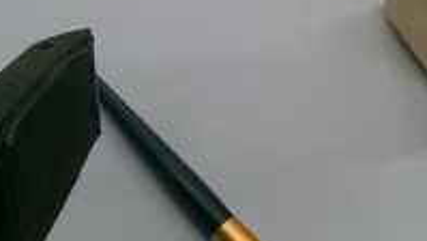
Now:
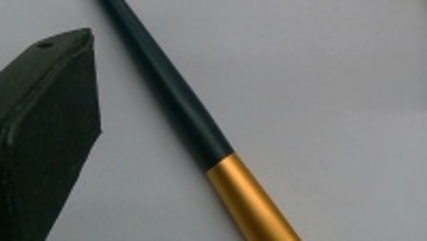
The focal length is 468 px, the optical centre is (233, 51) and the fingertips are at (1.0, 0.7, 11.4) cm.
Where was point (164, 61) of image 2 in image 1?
[162, 146]
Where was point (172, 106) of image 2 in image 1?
[174, 185]
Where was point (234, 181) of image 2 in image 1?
out of view
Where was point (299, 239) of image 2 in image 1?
out of view
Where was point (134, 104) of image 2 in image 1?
[141, 189]
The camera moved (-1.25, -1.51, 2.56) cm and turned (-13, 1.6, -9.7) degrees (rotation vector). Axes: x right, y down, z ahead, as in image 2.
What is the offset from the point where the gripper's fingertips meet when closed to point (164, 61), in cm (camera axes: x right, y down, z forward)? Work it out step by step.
Match in image 1: (162, 146)
Lens distortion: small
Corrected for the turn = (162, 146) rotated by (13, -1.6, 9.7) degrees = (144, 25)
Parallax in y = 25 − 61 = -36 px
Pixels from centre = 25 − 51 = -26 px
Depth = (focal length × move down − pixels from centre × move ahead) / parallax = (468 × (-1.51) − (-26) × 2.56) / (-36) = (-706.68 − (-66.56)) / (-36) = -640.12 / (-36) = 17.8 cm
Right of the camera = (x − centre x) × depth / focal length = (164 − 233) × 17.8 / 468 = -2.6 cm
Down from the camera = (y − centre y) × depth / focal length = (61 − 51) × 17.8 / 468 = 0.4 cm
Offset = (right, down, depth) − fingertips = (-2.6, 0.4, 17.8) − (1.0, 0.7, 11.4) = (-3.6, -0.3, 6.4) cm
Between the fingers? no
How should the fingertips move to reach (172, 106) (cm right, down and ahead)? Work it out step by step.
Match in image 1: (174, 185)
Lens distortion: small
Corrected for the turn = (174, 185) rotated by (13, -1.6, 9.7) degrees = (151, 64)
Parallax in y = 64 − 106 = -42 px
Pixels from centre = 64 − 51 = 13 px
Depth = (focal length × move down − pixels from centre × move ahead) / parallax = (468 × (-1.51) − 13 × 2.56) / (-42) = (-706.68 − 33.28) / (-42) = -739.96 / (-42) = 17.6 cm
Right of the camera = (x − centre x) × depth / focal length = (172 − 233) × 17.6 / 468 = -2.3 cm
Down from the camera = (y − centre y) × depth / focal length = (106 − 51) × 17.6 / 468 = 2.1 cm
Offset = (right, down, depth) − fingertips = (-2.3, 2.1, 17.6) − (1.0, 0.7, 11.4) = (-3.3, 1.4, 6.2) cm
Between the fingers? no
